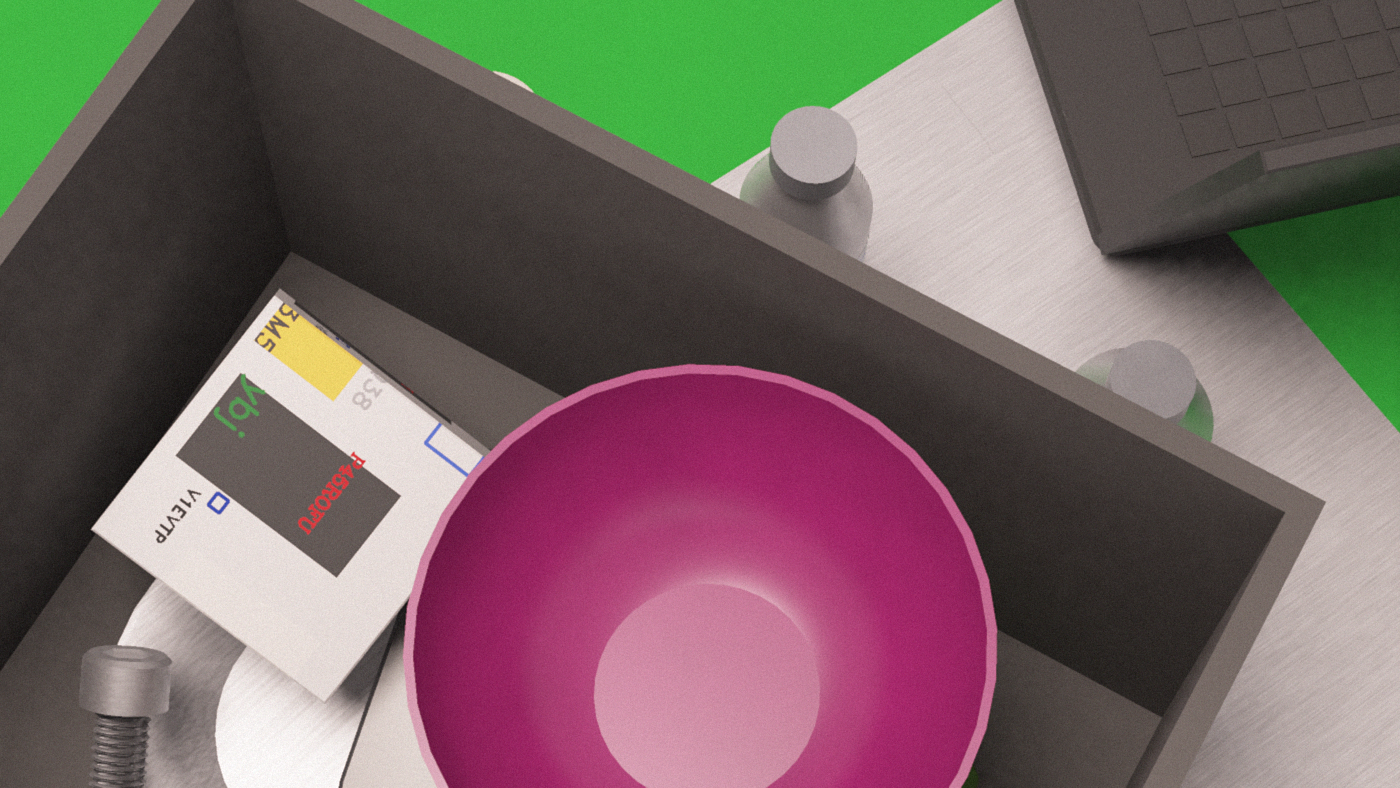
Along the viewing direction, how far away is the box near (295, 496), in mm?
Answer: 1014
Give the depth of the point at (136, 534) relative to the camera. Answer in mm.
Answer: 1011
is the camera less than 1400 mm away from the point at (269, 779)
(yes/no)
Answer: Yes.
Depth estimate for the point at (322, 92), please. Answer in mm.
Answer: 1000
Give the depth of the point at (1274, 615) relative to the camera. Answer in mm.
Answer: 1107
